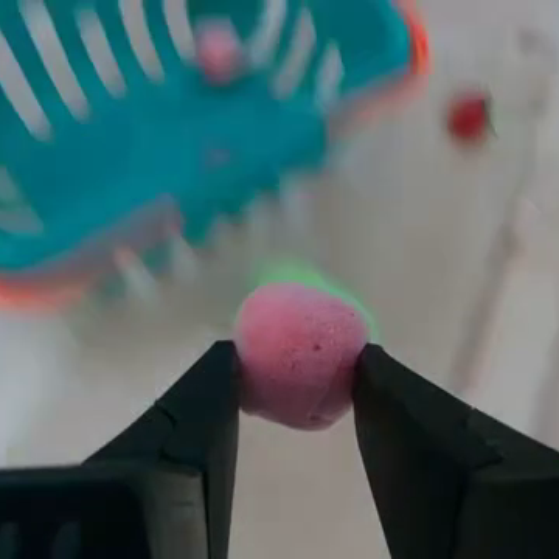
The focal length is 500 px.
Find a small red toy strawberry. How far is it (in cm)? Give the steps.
Location: (469, 124)
Endpoints: (469, 92), (469, 143)
Apparent size = 143 − 92 = 51 px
True size ≈ 3.1 cm
Distance from the camera = focal length × true size ÷ apparent size = 500 × 3.1 ÷ 51 = 30.4 cm
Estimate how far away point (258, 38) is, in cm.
31.5
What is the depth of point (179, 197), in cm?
18.2
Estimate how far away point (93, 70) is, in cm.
30.1
